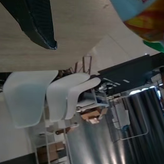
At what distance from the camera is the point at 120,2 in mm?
173

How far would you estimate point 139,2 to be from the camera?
0.518ft

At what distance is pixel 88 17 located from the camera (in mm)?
431

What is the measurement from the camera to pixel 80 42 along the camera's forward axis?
0.545 m

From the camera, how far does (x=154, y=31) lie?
0.153 metres

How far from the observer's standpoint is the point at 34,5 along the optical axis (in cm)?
7.8

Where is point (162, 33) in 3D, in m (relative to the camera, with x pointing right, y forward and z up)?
(0.058, 0.147, 0.035)

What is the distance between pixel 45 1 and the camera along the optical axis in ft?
0.289

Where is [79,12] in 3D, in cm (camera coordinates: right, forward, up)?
(-0.4, 40.3, 13.4)

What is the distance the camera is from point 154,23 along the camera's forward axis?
0.152m

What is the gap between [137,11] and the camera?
6.38 inches
